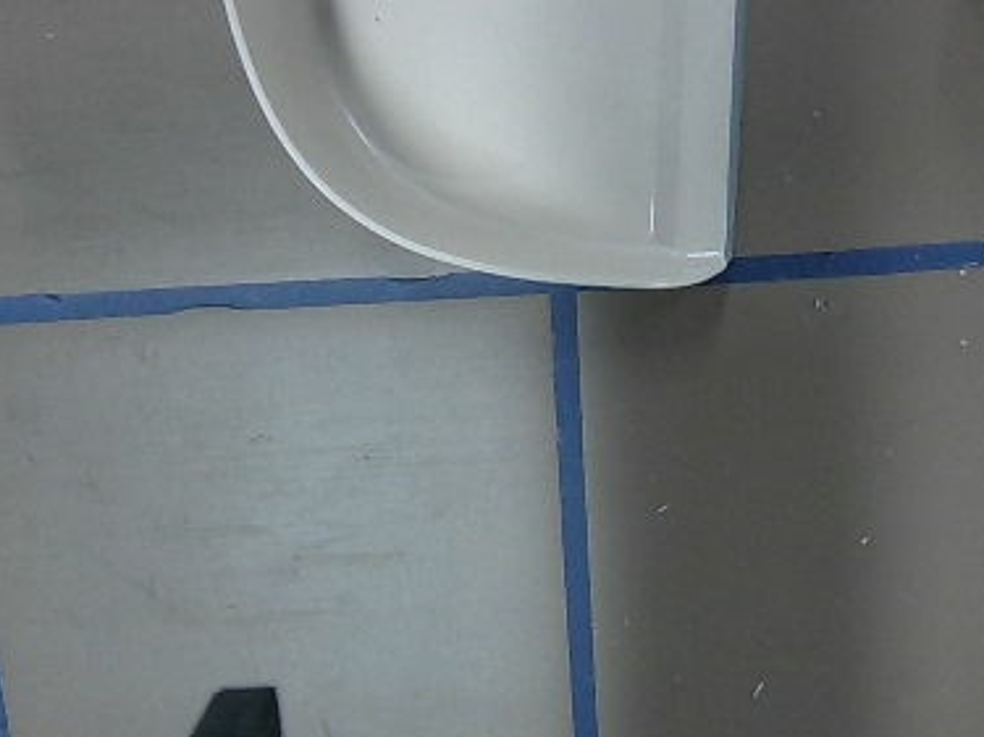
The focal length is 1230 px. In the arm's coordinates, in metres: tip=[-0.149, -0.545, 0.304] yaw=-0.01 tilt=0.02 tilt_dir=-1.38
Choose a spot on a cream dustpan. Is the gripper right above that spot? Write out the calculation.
Cream dustpan: at (515, 6)
Going straight down, the gripper lands at: (607, 312)
Gap right in the picture ≈ -0.031 m
Gap up in the picture ≈ 0.110 m
Picture right, in the arm's axes = (cos(yaw), sin(yaw)) = (cos(-0.01), sin(-0.01)) = (1.000, -0.010)
Picture up, in the arm's axes = (-sin(yaw), cos(yaw)) = (0.010, 1.000)
Move = gap right · picture right + gap up · picture up = -0.031 · (1.000, -0.010) + 0.110 · (0.010, 1.000) = (-0.030, 0.110) m
Goal = tip + move = (-0.149, -0.545) + (-0.030, 0.110) = (-0.179, -0.435) m
Distance to move = √((-0.030)² + 0.110²) = 0.114 m
Lined up (within 0.02 m)? 0.114 ≥ 0.02, so no
